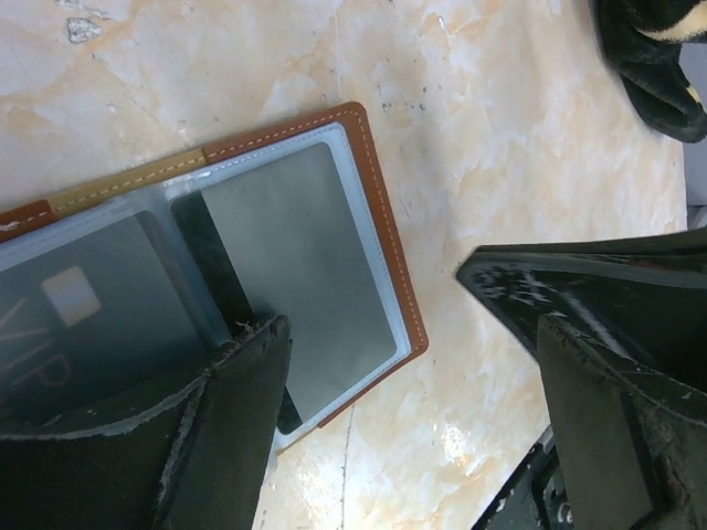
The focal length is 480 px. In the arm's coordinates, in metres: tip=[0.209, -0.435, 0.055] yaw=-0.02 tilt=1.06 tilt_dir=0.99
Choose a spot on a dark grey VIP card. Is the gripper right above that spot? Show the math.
Dark grey VIP card: pixel (57, 331)
Where the gripper would land: (351, 316)
Gap right in the image ≈ -0.086 m
Gap up in the image ≈ 0.005 m (measured in the arm's xy plane; from this camera angle, the point appears below the landing spot)
Image right, in the arm's axes = (cos(yaw), sin(yaw)) = (cos(-0.02), sin(-0.02)) = (1.000, -0.020)
Image up, in the arm's axes = (-sin(yaw), cos(yaw)) = (0.020, 1.000)
Move = gap right × image right + gap up × image up = -0.086 × (1.000, -0.020) + 0.005 × (0.020, 1.000) = (-0.086, 0.007) m
Target = tip + move = (0.209, -0.435) + (-0.086, 0.007) = (0.123, -0.428) m
Distance to move = √((-0.086)² + 0.007²) = 0.086 m
Lined up (within 0.02 m)? 0.086 ≥ 0.02, so no
